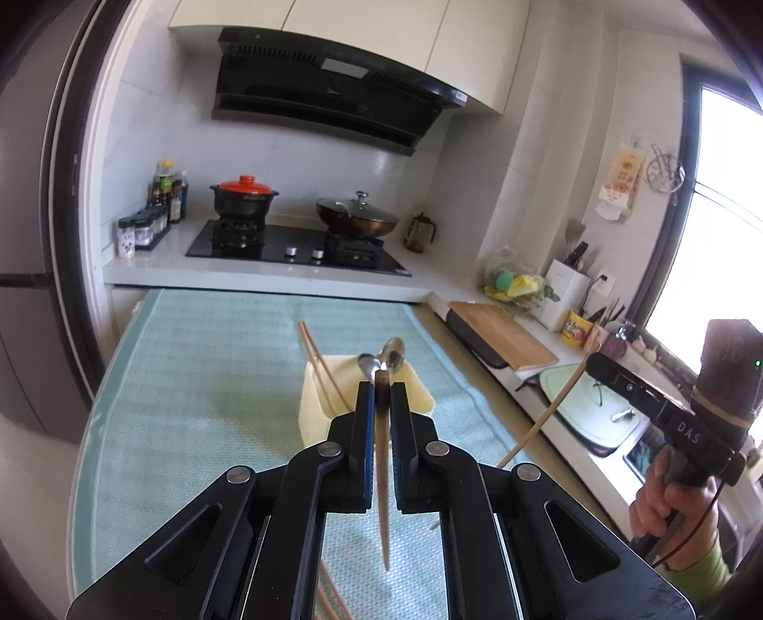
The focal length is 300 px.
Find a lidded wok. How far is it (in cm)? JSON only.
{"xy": [358, 217], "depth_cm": 91.5}
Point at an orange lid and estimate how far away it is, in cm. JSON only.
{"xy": [245, 187], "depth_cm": 81.0}
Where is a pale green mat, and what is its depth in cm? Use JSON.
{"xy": [201, 382], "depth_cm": 43.8}
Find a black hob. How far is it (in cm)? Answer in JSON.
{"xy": [296, 248], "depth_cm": 86.1}
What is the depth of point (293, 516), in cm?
5.1
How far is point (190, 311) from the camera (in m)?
0.590
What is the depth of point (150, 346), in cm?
45.6
